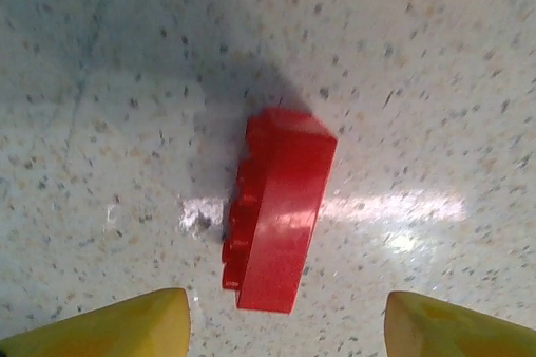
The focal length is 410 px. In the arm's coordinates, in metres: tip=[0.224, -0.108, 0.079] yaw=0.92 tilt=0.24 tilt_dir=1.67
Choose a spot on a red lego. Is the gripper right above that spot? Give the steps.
Red lego: pixel (282, 177)
Going straight down, the gripper lands at: (266, 234)
Gap right in the picture ≈ 0.005 m
Gap up in the picture ≈ 0.018 m
Picture right, in the arm's axes = (cos(yaw), sin(yaw)) = (cos(0.92), sin(0.92)) = (0.606, 0.796)
Picture up, in the arm's axes = (-sin(yaw), cos(yaw)) = (-0.796, 0.606)
Move = gap right · picture right + gap up · picture up = 0.005 · (0.606, 0.796) + 0.018 · (-0.796, 0.606) = (-0.011, 0.015) m
Goal = tip + move = (0.224, -0.108) + (-0.011, 0.015) = (0.213, -0.093) m
Distance to move = √((-0.011)² + 0.015²) = 0.019 m
Lined up (within 0.02 m)? 0.019 < 0.02, so yes
